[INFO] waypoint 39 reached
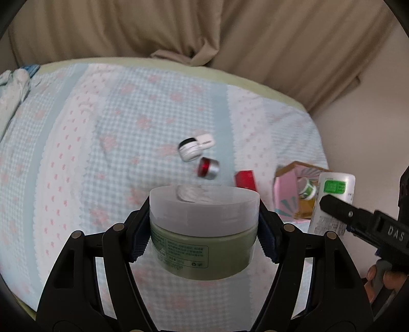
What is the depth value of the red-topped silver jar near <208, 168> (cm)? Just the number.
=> 38.3
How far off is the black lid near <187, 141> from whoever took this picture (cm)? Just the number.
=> 38.3
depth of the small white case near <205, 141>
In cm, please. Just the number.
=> 43.8
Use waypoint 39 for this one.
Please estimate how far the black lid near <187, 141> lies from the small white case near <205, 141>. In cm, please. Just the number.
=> 7.1
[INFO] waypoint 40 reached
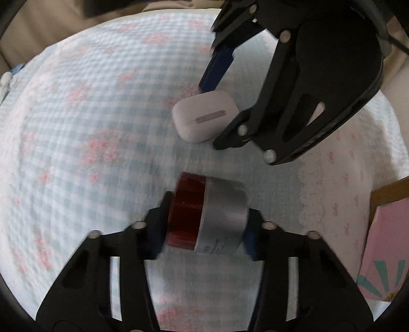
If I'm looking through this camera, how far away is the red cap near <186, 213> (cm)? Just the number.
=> 7.9
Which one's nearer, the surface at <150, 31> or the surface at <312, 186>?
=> surface at <312, 186>
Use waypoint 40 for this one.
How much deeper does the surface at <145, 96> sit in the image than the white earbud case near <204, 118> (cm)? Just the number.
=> 2.6
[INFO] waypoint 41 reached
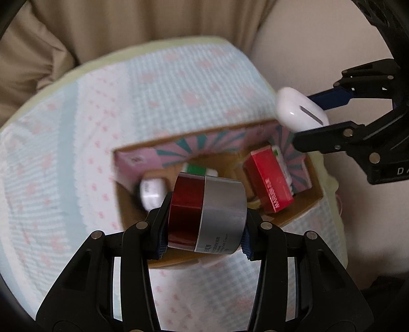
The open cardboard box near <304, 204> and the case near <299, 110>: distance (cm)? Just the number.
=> 20.1
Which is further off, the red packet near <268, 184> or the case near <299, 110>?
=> red packet
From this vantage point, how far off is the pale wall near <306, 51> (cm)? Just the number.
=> 36.9
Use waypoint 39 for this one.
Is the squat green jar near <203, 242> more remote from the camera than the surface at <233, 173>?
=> Nope
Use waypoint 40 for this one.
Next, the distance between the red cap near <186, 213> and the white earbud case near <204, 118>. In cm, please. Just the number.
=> 7.1
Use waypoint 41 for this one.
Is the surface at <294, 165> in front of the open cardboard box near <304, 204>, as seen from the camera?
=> Nope
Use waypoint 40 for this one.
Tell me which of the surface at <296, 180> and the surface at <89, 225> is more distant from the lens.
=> surface at <296, 180>
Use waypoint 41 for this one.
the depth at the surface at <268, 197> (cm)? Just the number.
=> 21.8
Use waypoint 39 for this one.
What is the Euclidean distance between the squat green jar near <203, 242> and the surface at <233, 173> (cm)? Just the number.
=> 38.1
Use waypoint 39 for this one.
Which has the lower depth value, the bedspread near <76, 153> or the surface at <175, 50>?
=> bedspread near <76, 153>
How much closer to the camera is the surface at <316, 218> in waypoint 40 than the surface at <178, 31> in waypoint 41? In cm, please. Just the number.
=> 39.9
